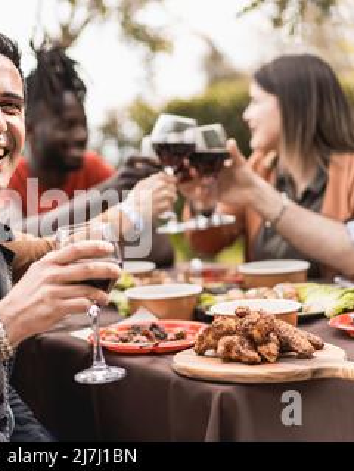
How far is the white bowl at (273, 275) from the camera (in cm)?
301.8
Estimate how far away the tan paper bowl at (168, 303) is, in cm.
255.5
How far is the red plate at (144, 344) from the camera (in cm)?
212.7
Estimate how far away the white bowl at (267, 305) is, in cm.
223.2
